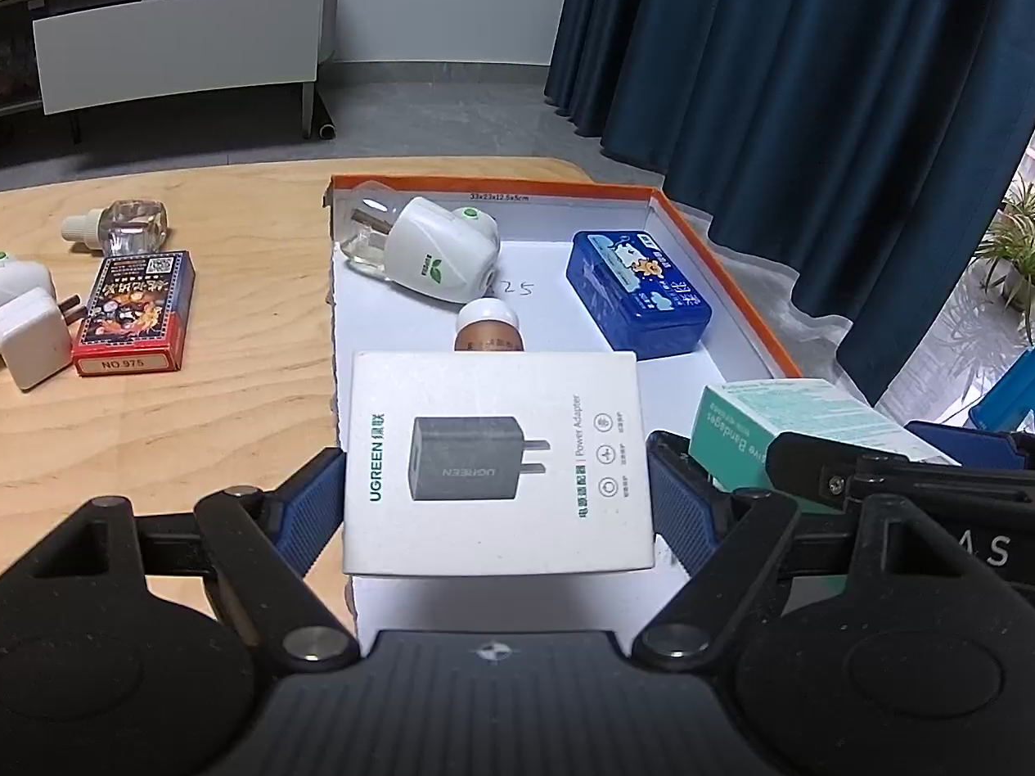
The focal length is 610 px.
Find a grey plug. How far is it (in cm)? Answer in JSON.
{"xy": [497, 458], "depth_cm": 14.1}
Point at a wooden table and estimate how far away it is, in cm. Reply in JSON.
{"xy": [11, 499], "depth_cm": 20.4}
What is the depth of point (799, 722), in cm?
4.3
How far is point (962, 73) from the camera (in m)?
0.696
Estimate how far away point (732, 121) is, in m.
1.189
